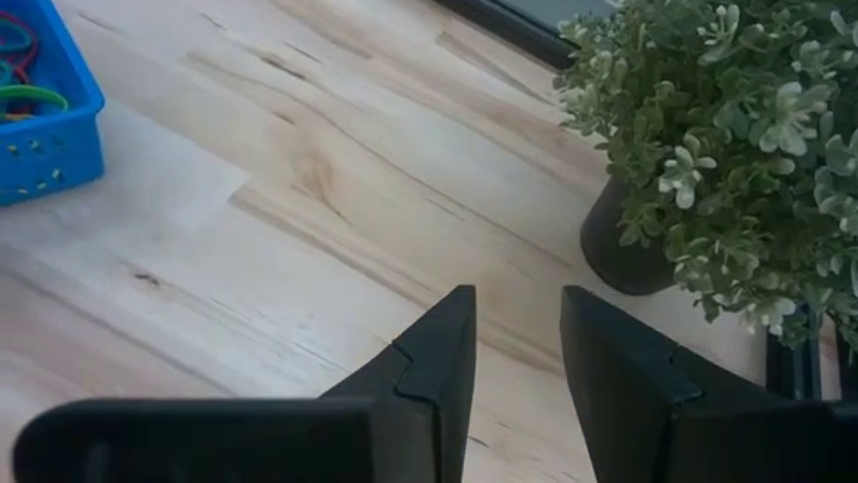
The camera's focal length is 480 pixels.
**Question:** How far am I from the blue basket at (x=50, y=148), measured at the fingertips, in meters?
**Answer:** 0.221 meters

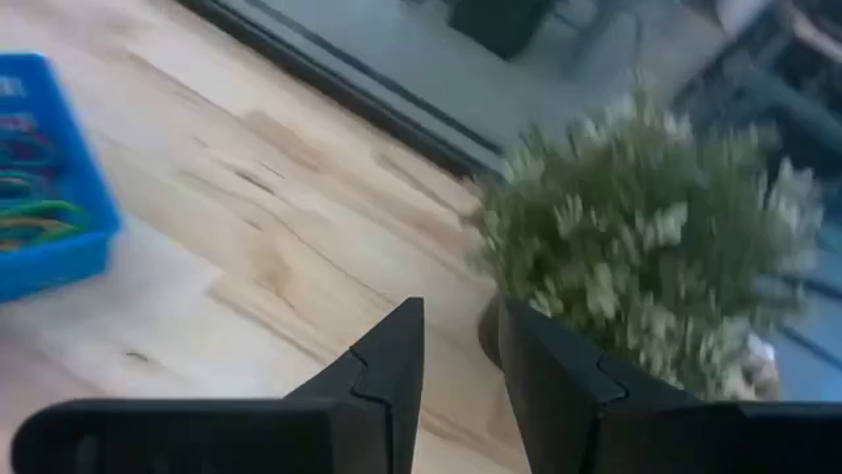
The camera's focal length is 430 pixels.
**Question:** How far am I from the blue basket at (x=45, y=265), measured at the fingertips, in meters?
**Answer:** 0.251 meters

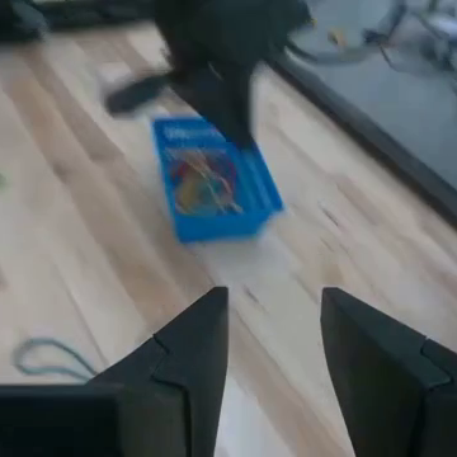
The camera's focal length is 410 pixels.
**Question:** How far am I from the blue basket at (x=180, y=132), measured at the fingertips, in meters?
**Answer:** 0.404 meters

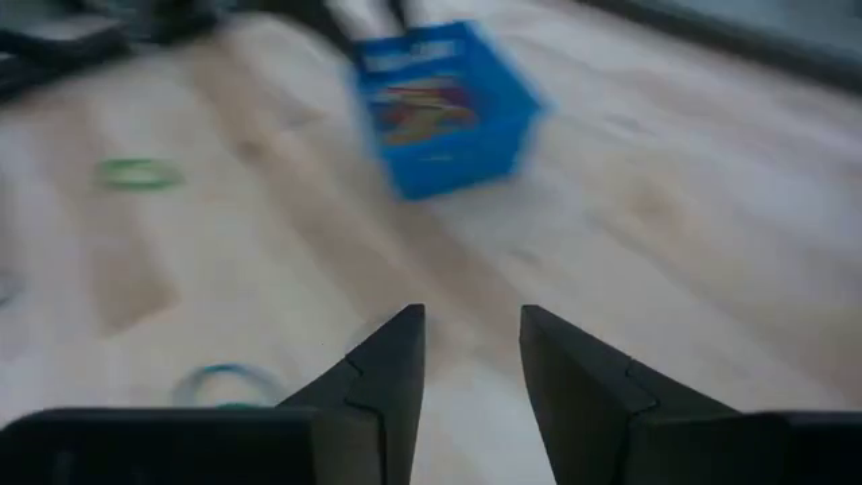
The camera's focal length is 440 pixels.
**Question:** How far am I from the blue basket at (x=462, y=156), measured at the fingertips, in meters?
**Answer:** 0.194 meters

